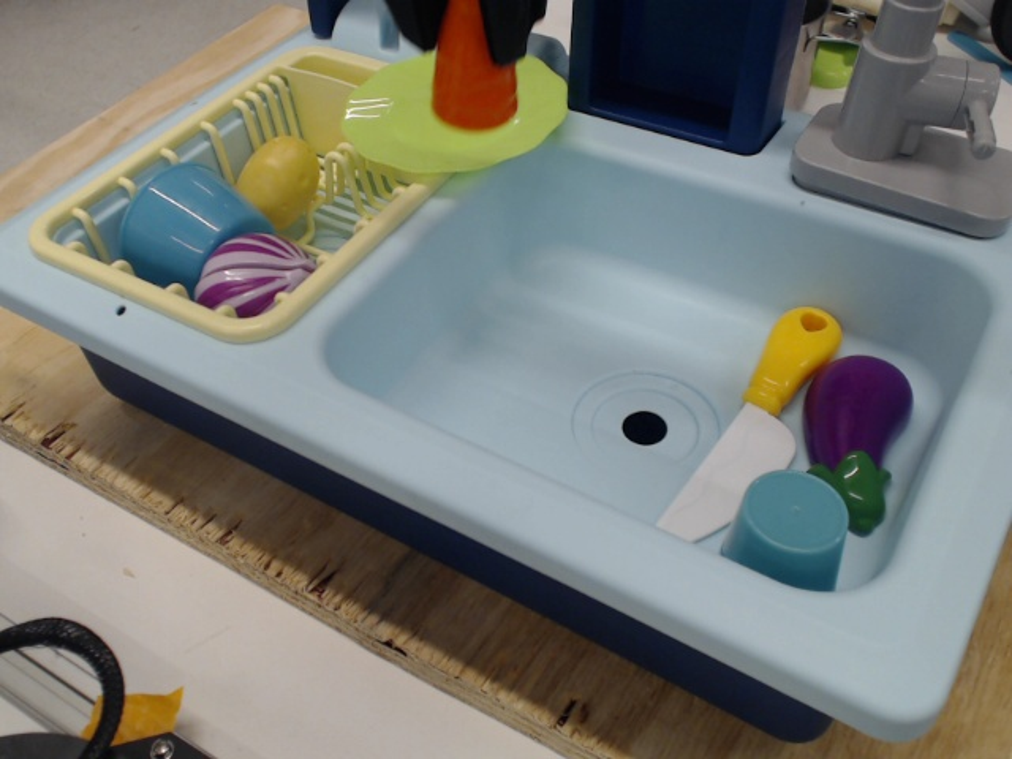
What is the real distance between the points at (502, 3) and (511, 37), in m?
0.014
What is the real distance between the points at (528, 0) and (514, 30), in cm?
1.3
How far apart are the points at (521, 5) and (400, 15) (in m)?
0.046
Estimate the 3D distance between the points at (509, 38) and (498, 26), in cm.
0.6
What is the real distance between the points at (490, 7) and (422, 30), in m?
0.036
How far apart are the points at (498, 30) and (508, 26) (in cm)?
0.5
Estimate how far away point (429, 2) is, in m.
0.331
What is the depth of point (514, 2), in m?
0.299
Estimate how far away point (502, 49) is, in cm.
32.1
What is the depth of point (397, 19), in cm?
32.5
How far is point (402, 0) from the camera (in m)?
0.316
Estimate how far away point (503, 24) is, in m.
0.310
